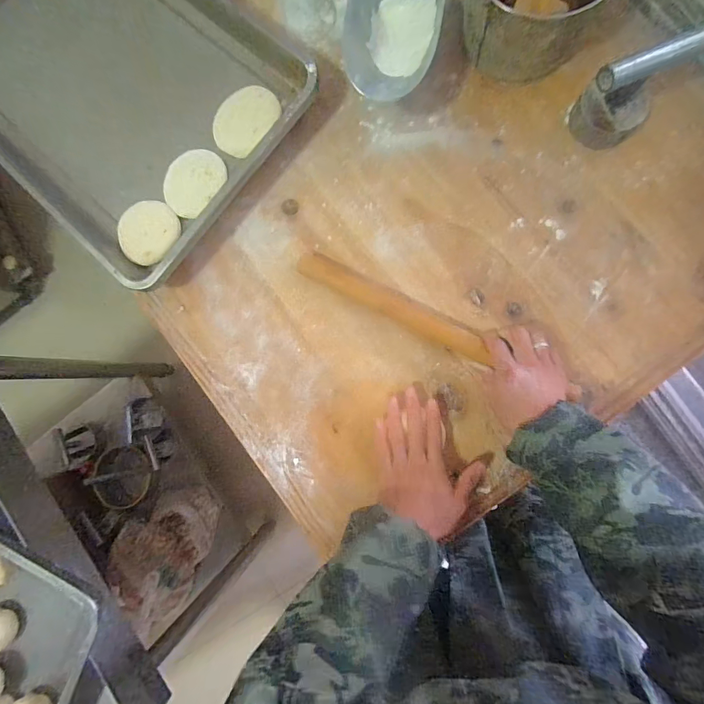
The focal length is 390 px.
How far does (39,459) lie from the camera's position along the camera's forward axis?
110.8cm

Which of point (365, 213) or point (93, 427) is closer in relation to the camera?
point (365, 213)

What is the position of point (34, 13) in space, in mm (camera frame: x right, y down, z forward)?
(-538, -574, 663)

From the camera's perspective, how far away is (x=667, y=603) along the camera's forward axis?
12.29 inches

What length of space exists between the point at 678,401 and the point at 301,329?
1.270 m

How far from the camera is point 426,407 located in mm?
511

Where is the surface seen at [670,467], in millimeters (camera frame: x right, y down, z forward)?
(978, 353, 1199)

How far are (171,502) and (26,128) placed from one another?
923 millimetres

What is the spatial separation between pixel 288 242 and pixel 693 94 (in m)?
0.562

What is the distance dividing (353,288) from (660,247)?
1.309 feet

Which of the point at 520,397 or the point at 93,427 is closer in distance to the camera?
the point at 520,397

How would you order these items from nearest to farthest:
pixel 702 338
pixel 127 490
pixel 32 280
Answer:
pixel 702 338
pixel 127 490
pixel 32 280

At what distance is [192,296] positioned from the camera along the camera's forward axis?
0.579 meters

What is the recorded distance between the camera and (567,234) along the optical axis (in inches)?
20.48

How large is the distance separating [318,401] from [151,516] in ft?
2.728

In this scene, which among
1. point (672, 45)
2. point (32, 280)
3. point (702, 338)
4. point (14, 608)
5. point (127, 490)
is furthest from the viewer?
point (32, 280)

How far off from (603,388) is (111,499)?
121.0 centimetres

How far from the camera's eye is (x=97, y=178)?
63.7cm

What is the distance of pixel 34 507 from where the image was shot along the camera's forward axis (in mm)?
646

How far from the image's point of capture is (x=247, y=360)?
1.861 feet

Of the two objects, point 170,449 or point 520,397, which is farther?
point 170,449

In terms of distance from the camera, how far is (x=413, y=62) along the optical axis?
0.511 meters

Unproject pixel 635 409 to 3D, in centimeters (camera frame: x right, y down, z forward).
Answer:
(89.5, 18.3, 123.5)
